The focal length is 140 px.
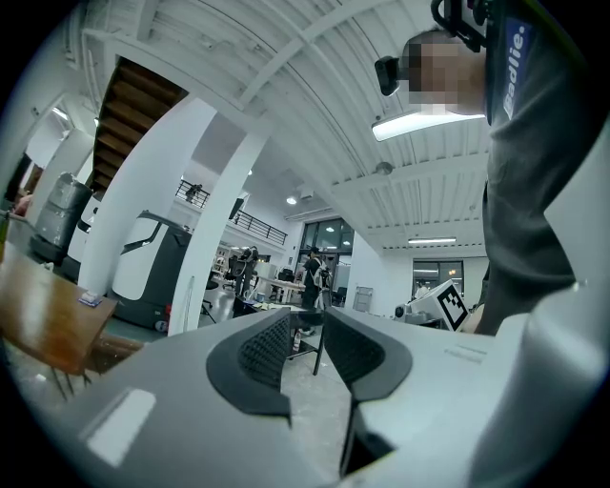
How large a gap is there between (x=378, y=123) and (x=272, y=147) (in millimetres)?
1253

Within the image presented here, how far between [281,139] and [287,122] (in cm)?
23.7

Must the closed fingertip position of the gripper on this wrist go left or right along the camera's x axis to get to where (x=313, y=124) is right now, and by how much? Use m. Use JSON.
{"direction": "right", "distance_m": 0.072}

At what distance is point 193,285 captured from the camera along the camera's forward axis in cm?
87.0

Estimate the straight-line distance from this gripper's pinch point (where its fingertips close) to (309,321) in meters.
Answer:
1.500

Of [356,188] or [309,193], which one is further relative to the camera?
[309,193]

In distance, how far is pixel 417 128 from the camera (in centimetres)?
88.6

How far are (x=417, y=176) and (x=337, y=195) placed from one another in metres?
1.314

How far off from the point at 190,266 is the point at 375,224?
3725 mm

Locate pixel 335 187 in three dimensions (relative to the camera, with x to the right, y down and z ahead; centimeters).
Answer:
(50.5, -92.6, 243.1)

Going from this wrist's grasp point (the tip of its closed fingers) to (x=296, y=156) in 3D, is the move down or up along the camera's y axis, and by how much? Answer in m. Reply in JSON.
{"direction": "up", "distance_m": 1.155}

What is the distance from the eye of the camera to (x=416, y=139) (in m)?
1.241

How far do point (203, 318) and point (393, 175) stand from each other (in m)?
3.288

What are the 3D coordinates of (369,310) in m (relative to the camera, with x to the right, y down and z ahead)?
(2.228, 2.514, 4.554)

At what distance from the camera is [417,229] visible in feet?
9.800

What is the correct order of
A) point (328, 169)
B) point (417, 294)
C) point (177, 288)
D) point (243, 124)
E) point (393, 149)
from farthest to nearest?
point (417, 294)
point (328, 169)
point (393, 149)
point (243, 124)
point (177, 288)

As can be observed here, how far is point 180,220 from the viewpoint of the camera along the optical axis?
4755 mm

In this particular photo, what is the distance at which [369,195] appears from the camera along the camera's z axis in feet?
8.237

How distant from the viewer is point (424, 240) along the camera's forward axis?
2.869 metres

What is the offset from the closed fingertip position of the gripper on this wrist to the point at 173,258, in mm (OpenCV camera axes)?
(-1263, 130, 960)

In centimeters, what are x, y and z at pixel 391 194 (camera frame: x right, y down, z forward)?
(153.1, -80.8, 231.6)

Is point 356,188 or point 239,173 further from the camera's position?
point 356,188

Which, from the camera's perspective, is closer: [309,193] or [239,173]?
[239,173]

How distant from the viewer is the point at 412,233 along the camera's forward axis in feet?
10.419

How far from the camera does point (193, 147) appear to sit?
2.285m

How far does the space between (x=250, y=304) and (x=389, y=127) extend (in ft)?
6.535

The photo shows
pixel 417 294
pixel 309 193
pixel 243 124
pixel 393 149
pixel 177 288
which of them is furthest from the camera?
pixel 309 193
